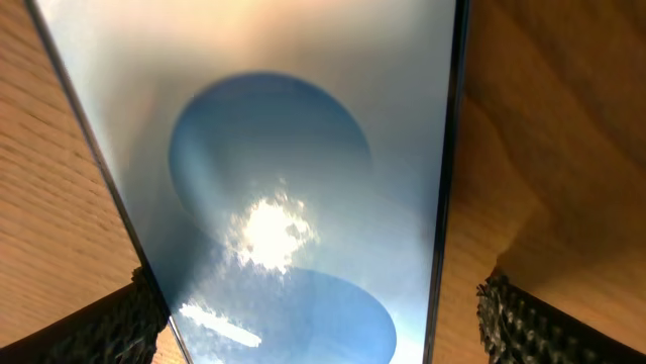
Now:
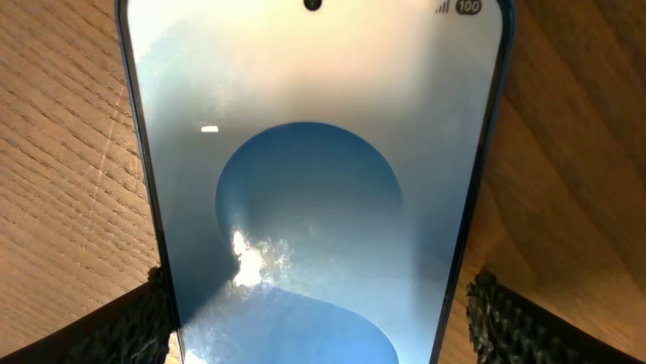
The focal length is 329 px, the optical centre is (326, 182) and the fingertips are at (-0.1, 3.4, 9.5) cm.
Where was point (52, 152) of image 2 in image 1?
[14, 135]
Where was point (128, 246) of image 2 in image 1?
[113, 226]
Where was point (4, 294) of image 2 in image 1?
[8, 284]
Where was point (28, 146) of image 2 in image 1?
out of view
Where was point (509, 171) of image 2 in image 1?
[514, 99]
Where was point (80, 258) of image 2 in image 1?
[69, 242]
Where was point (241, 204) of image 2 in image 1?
[203, 167]
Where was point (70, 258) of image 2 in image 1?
[60, 243]
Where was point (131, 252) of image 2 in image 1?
[117, 232]
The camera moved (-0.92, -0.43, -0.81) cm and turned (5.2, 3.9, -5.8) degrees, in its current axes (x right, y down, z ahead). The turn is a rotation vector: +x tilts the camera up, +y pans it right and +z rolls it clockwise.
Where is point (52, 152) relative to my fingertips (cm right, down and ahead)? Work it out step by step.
In image 1: (14, 135)
Lens distortion: small
Corrected for the turn = (14, 135) rotated by (-5.2, -3.9, 5.8) degrees = (-21, 129)
Parallax in x = -21 - 52 = -73 px
Pixels from centre = -21 - 326 = -347 px
Depth = (focal length * move right - pixels from centre * move ahead) / parallax = (329 * (-0.92) - (-347) * (-0.81)) / (-73) = (-302.68 - 281.07) / (-73) = -583.75 / (-73) = 8.0 cm
Right of the camera = (x - centre x) * depth / focal length = (52 - 326) * 8.0 / 329 = -6.7 cm
Down from the camera = (y - centre y) * depth / focal length = (152 - 182) * 8.0 / 329 = -0.7 cm
Offset = (right, down, depth) - fingertips = (-6.7, -0.7, 8.0) - (-0.1, 3.4, 9.5) = (-6.6, -4.1, -1.5) cm
Is that point where the fingertips would close? no
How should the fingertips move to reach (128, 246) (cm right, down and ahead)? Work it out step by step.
In image 1: (113, 226)
Lens distortion: small
Corrected for the turn = (113, 226) rotated by (-5.2, -3.9, 5.8) degrees = (71, 235)
Parallax in x = 71 - 128 = -57 px
Pixels from centre = 71 - 326 = -255 px
Depth = (focal length * move right - pixels from centre * move ahead) / parallax = (329 * (-0.92) - (-255) * (-0.81)) / (-57) = (-302.68 - 206.55) / (-57) = -509.23 / (-57) = 8.9 cm
Right of the camera = (x - centre x) * depth / focal length = (128 - 326) * 8.9 / 329 = -5.4 cm
Down from the camera = (y - centre y) * depth / focal length = (246 - 182) * 8.9 / 329 = 1.7 cm
Offset = (right, down, depth) - fingertips = (-5.4, 1.7, 8.9) - (-0.1, 3.4, 9.5) = (-5.3, -1.7, -0.6) cm
Is that point where the fingertips would close? no
